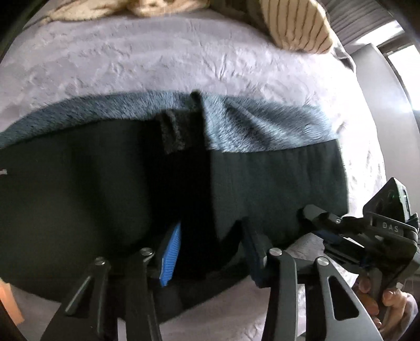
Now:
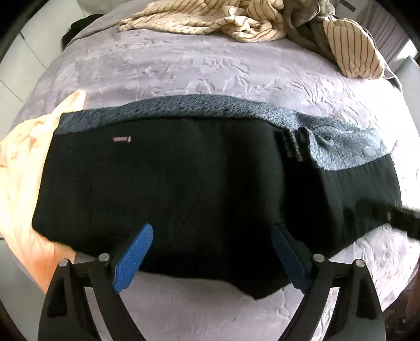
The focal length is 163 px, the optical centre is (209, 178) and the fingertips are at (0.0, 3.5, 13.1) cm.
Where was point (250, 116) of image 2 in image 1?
[96, 119]
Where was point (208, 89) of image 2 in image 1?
[75, 88]
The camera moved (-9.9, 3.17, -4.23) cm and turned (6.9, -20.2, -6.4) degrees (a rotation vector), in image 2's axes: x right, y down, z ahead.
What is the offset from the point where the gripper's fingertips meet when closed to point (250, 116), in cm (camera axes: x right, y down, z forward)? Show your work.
Match in image 1: (96, 119)
Lens distortion: too large to triangulate
Depth by eye ≈ 16.4 cm
Right of the camera ≈ 4.5 cm
Down from the camera ≈ -6.7 cm
Offset = (right, down, depth) - fingertips = (4.5, -6.7, 16.4) - (0.0, 3.5, 13.1) = (4.5, -10.2, 3.3) cm
Is that point where the fingertips would close? no
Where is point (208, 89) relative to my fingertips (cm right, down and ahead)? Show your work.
Match in image 1: (75, 88)
Lens distortion: too large to triangulate
Depth by eye ≈ 23.3 cm
Right of the camera ≈ -0.3 cm
Down from the camera ≈ -14.2 cm
Offset = (right, down, depth) - fingertips = (-0.3, -14.2, 23.3) - (0.0, 3.5, 13.1) = (-0.3, -17.7, 10.2) cm
Is that point where the fingertips would close? no
